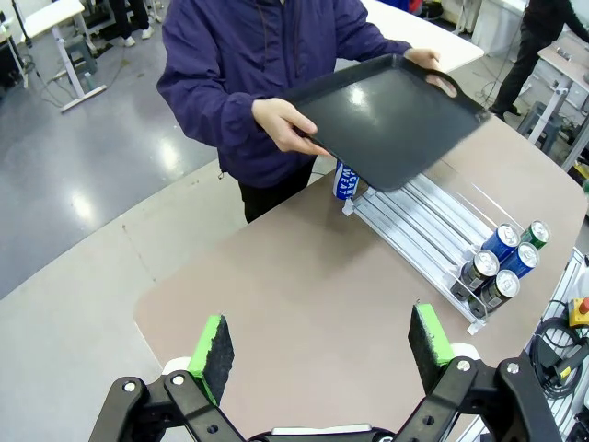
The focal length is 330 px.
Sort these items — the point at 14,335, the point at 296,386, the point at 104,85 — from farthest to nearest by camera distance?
1. the point at 104,85
2. the point at 14,335
3. the point at 296,386

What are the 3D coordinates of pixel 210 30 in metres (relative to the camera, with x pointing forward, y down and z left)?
(0.579, -0.389, 0.168)

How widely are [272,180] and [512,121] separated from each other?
2.47 meters

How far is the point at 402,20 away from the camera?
4.533 ft

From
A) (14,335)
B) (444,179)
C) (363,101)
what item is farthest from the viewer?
(14,335)

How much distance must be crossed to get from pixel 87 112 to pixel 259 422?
2771 mm

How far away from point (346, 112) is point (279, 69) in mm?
174

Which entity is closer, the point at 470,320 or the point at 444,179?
the point at 470,320

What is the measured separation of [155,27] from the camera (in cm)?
321.0

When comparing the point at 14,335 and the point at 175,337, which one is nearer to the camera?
the point at 175,337

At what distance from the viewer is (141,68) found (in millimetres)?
2662

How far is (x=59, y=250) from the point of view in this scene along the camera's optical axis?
1.61 metres

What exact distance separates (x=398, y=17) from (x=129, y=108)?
205.1 cm

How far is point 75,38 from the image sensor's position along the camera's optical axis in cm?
241.5

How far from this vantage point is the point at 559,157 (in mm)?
2079

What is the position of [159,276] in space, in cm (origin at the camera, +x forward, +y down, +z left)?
(155.3, 25.8, 66.4)

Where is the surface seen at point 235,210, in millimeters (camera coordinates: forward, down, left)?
(1785, -77, 316)

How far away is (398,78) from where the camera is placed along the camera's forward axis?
70.8cm

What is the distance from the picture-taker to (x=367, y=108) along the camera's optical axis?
0.63m

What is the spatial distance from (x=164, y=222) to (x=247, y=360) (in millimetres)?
1366

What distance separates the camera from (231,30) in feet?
1.90

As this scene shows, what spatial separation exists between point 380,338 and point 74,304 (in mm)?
1588
